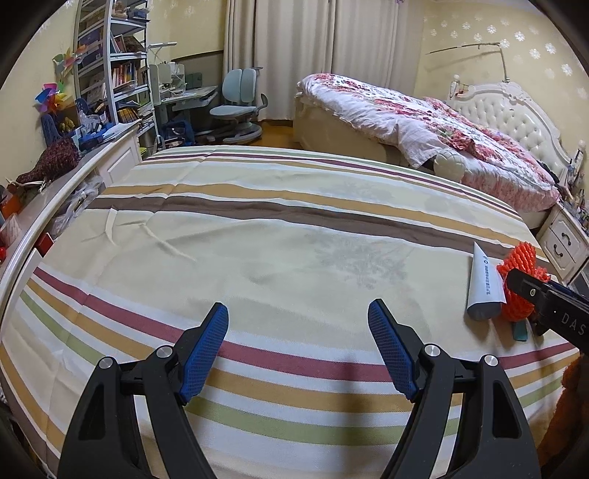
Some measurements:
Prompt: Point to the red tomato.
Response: Not visible.

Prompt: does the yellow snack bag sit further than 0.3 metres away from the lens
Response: Not visible.

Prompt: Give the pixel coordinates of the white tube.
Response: <484, 284>

